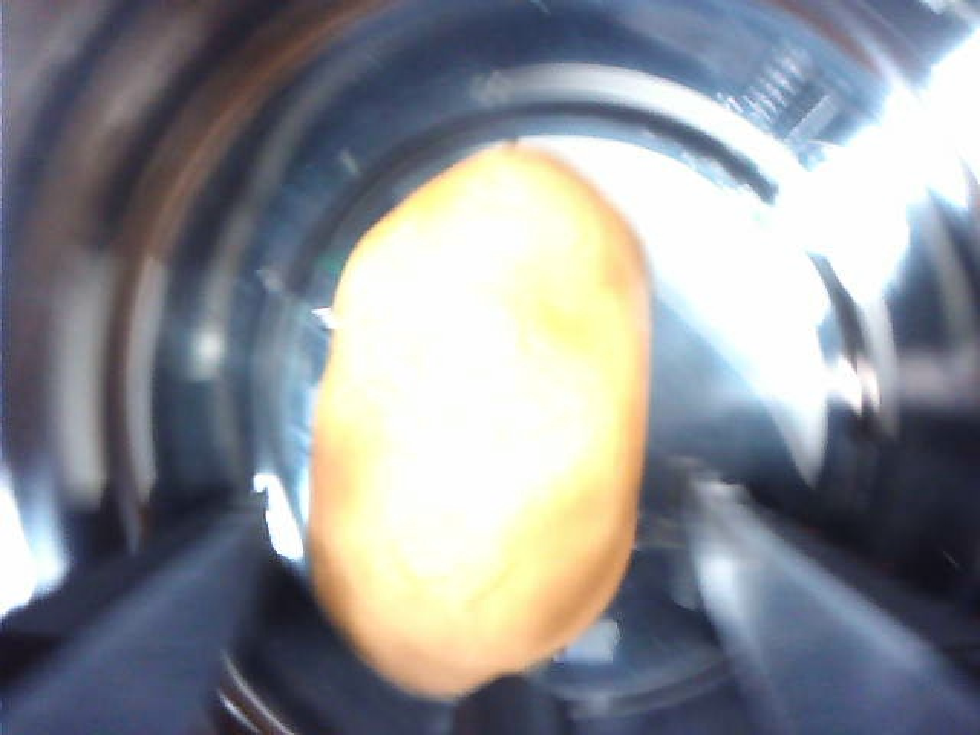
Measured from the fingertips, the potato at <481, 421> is 42 millimeters away.
